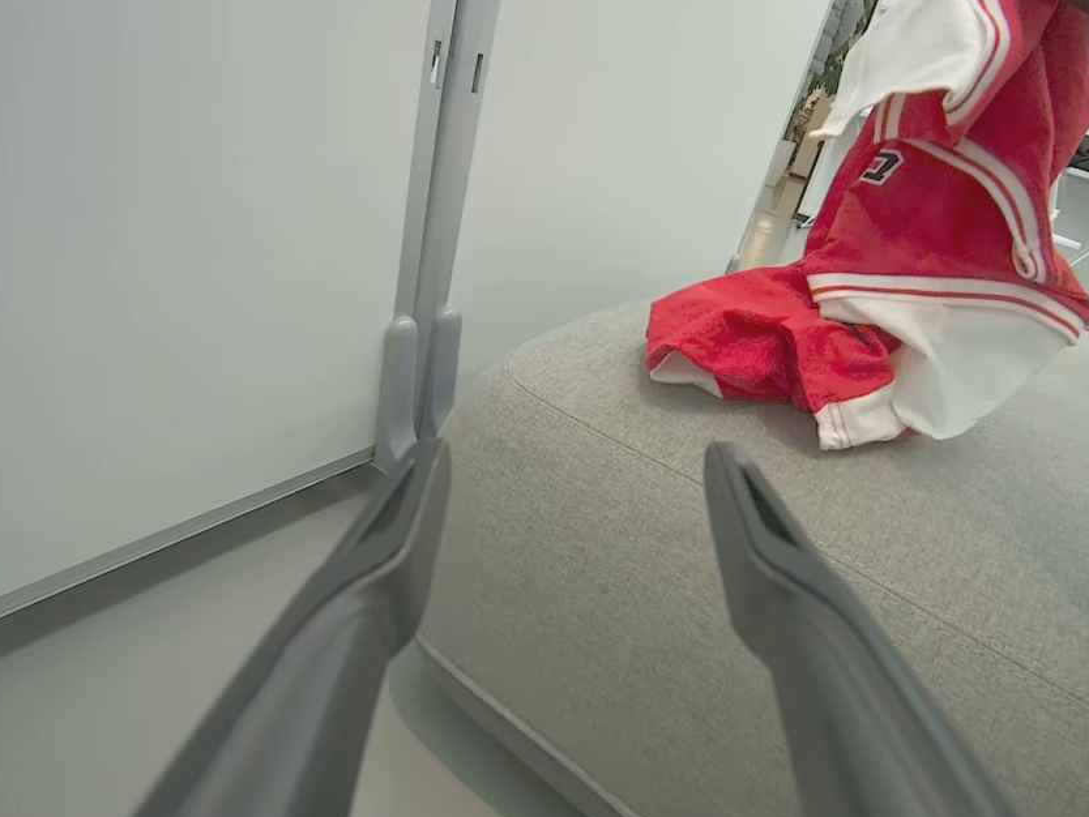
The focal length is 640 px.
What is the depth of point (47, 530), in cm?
46.6
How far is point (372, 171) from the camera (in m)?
0.566
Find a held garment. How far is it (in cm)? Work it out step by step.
Location: (961, 172)
Edges: (838, 170), (1071, 345)
Span in pixels = √((1071 - 838)² + (345 - 170)²) = 291 px
True span ≈ 16.5 cm
Depth = focal length × true span / span in pixels = 640 × 16.5 / 291 = 36.3 cm
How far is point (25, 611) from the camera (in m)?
0.536
